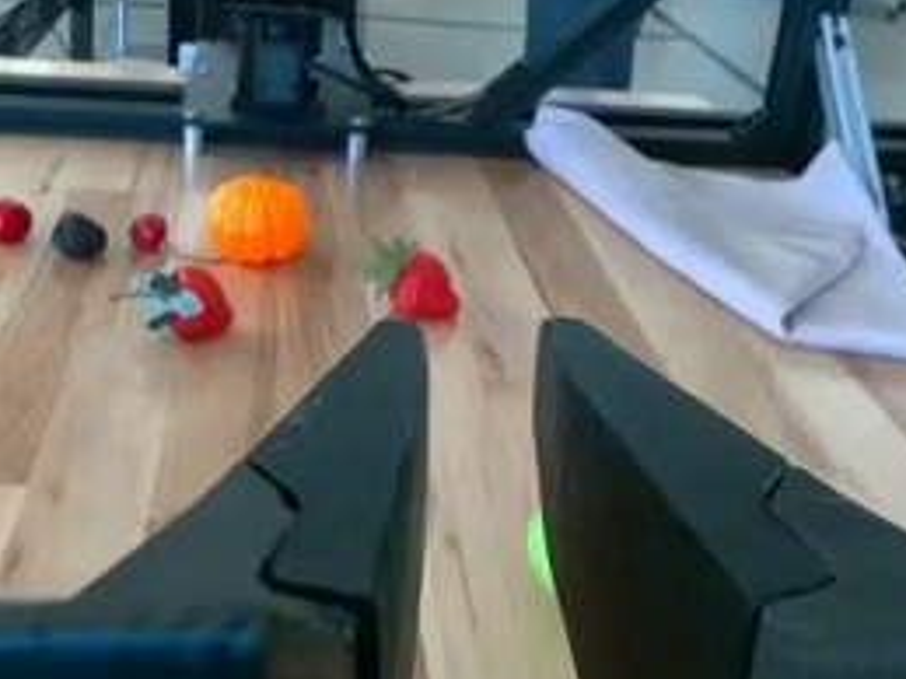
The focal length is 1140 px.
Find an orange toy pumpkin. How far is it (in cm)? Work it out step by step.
Location: (260, 211)
Edge pixels: (208, 220), (306, 220)
Apparent span = 306 − 208 = 98 px
Physical span ≈ 4.9 cm
Distance from the camera = focal length × physical span ÷ apparent span = 1140 × 4.9 ÷ 98 = 57.0 cm
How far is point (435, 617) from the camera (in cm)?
35.0
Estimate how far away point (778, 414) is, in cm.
48.0
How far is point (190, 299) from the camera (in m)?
0.491
